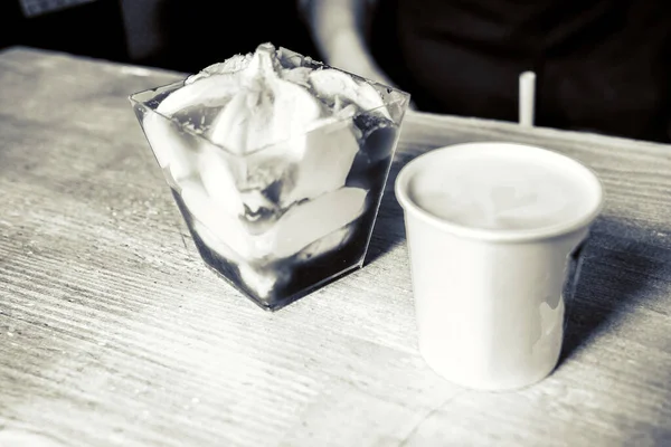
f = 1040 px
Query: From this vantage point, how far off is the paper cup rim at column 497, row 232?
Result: 35.8 centimeters
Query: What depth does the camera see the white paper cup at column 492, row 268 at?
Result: 36.7 centimeters
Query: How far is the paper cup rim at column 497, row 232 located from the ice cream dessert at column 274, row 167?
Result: 9.6 centimeters
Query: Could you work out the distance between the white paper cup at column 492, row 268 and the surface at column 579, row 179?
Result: 5.5 centimeters
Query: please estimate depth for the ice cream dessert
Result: 40.5 centimeters
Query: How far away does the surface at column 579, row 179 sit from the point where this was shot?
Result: 39.3 centimeters
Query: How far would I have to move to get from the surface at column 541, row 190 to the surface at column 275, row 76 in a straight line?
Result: 12.0 centimeters
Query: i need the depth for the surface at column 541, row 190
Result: 39.2 centimeters
